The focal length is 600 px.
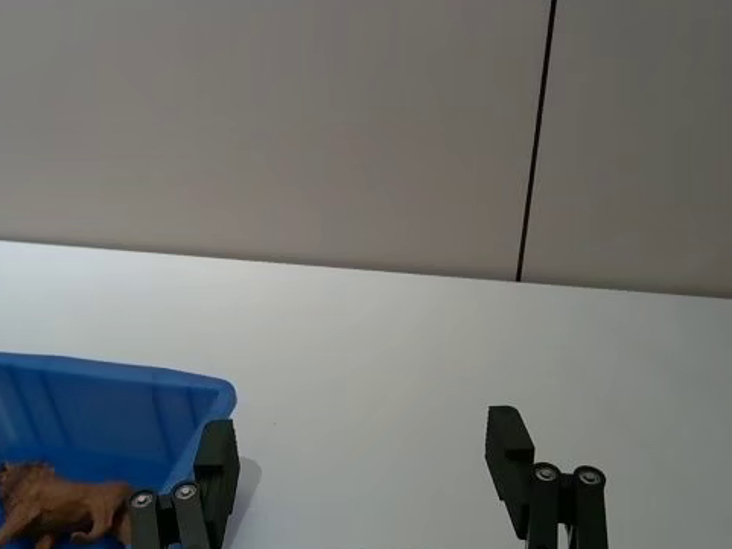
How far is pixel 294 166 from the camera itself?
1.831 ft

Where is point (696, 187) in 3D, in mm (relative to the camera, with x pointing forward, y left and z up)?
(502, -272, 72)

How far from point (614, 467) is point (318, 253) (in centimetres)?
33.2

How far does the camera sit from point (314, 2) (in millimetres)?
481

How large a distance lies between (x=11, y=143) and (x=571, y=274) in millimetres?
570

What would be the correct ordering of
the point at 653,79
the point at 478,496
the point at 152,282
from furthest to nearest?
the point at 152,282 → the point at 653,79 → the point at 478,496

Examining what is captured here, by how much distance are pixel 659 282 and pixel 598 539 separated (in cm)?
47.0

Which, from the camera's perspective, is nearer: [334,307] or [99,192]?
[334,307]

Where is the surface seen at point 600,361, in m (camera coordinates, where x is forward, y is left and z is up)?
(0.474, -0.183, -0.068)

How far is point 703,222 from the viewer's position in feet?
1.693

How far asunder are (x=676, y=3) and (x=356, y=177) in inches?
11.03

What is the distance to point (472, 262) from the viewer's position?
0.578m

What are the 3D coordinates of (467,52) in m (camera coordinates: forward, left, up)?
(0.481, -0.081, 0.177)

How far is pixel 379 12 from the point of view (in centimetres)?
47.7

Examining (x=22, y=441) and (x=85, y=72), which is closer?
(x=22, y=441)

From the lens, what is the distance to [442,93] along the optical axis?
1.645 feet

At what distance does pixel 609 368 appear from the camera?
1.532 feet

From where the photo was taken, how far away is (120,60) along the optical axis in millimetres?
531

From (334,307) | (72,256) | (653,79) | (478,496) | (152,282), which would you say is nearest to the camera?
(478,496)

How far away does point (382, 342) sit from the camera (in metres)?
0.497

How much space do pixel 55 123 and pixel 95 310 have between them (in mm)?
194

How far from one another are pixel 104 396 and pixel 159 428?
0.038m
